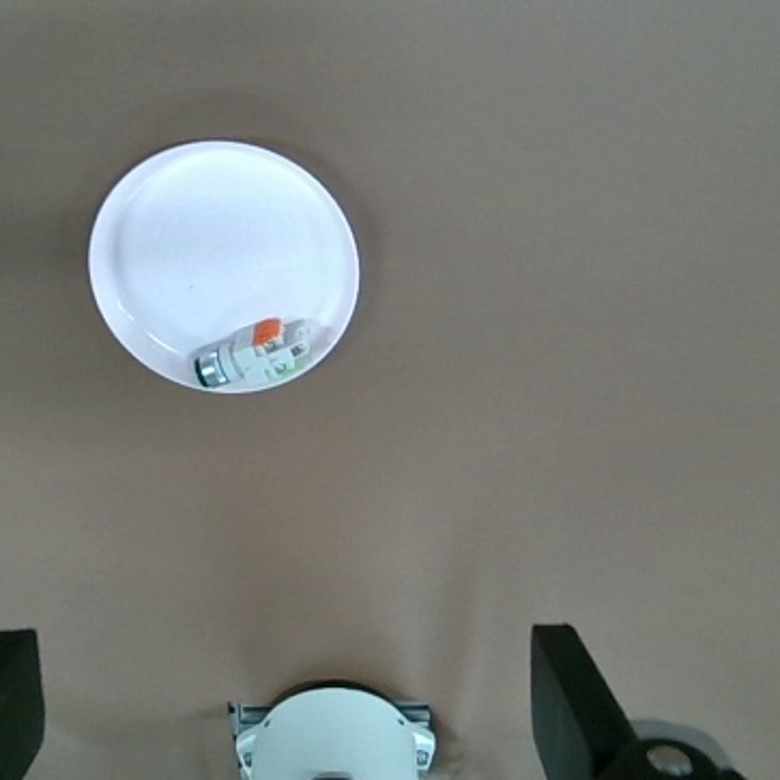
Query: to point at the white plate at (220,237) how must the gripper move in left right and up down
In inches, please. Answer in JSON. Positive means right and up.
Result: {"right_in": -2.7, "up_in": 3.2}
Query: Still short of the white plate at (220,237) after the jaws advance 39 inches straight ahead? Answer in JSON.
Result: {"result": false}
